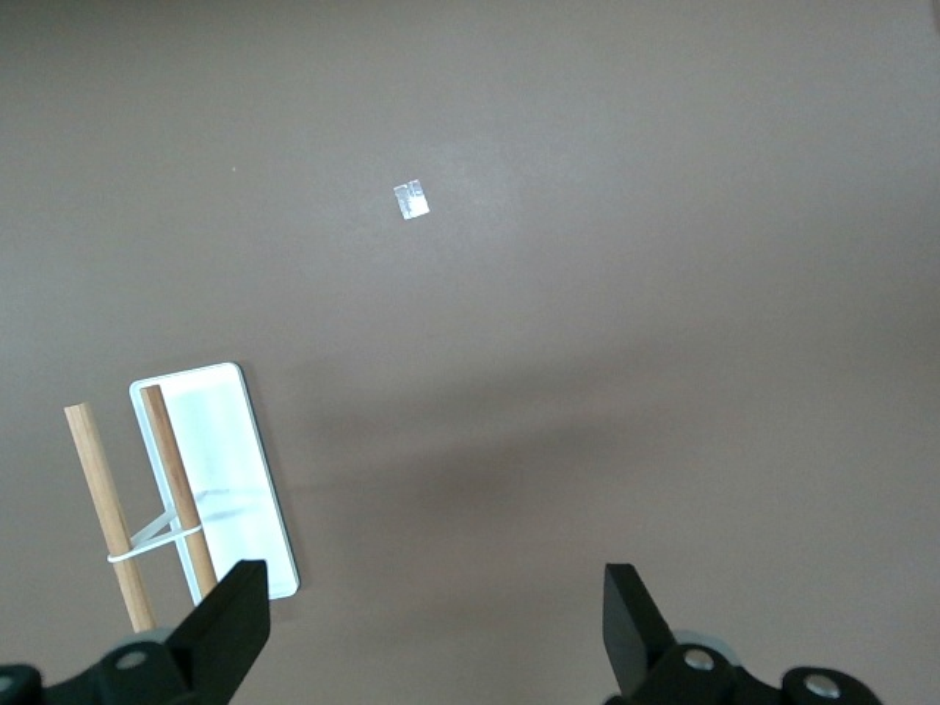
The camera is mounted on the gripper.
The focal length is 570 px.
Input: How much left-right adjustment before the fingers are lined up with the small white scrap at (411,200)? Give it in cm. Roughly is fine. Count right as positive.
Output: -5
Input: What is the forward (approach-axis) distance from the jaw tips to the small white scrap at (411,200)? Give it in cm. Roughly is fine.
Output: 36
